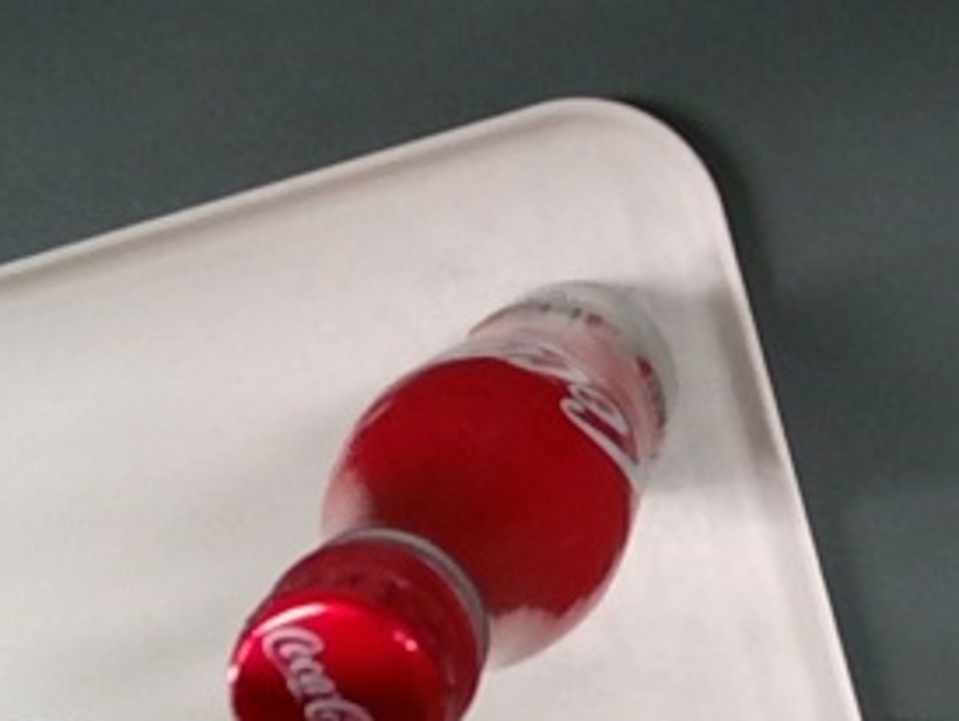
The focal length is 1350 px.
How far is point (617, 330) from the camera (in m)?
0.31
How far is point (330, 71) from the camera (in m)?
0.33
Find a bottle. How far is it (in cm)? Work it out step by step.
Pixel: (481, 498)
Endpoints: (334, 471), (588, 611)
Size in the image = √((588 − 334)² + (611 − 471)²) = 290 px
Physical size ≈ 4.9 cm
Distance from the camera = focal length × physical size / size in the image = 1350 × 4.9 / 290 = 22.8 cm
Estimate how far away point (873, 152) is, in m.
0.32
